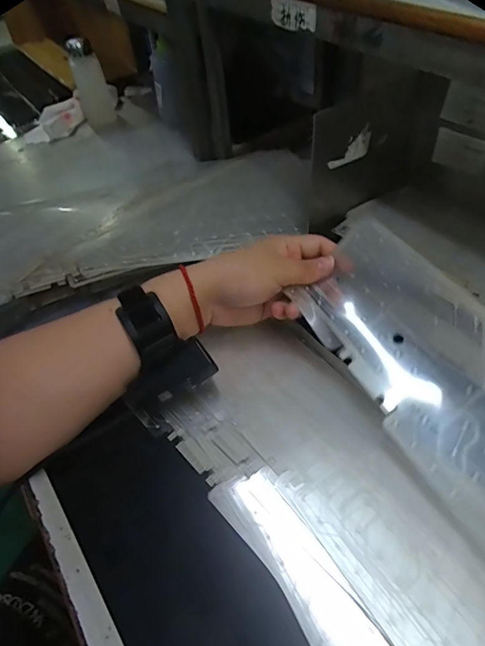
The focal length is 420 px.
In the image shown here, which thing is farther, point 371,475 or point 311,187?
point 311,187

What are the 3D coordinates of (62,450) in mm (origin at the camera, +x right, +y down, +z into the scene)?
(-145, 103, 342)

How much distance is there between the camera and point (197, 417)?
36.1 cm

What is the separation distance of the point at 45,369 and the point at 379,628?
0.948 feet

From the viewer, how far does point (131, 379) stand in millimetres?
359

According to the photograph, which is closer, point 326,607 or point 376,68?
point 326,607

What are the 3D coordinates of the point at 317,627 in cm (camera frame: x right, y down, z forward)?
(4.6, 18.8, 26.2)

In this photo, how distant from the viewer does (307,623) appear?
0.264 m

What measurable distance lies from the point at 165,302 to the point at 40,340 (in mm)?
103

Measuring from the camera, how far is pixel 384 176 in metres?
0.483

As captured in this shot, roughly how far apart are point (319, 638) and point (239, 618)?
5.0 cm

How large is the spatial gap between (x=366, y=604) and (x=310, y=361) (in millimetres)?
194

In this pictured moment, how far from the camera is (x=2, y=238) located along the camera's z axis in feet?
1.522

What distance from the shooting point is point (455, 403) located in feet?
0.997

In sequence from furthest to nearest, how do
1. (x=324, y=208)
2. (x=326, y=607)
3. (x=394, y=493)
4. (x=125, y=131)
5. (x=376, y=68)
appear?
(x=125, y=131) → (x=324, y=208) → (x=376, y=68) → (x=394, y=493) → (x=326, y=607)

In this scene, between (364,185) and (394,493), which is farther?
(364,185)

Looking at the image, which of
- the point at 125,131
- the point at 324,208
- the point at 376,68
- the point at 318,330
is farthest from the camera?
the point at 125,131

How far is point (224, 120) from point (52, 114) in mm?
383

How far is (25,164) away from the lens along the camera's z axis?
0.693 m

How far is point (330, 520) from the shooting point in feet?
0.977

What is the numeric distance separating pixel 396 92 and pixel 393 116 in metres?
0.023

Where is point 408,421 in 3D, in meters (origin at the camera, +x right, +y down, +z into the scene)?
(0.121, 0.072, 0.309)

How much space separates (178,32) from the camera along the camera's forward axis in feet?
1.846
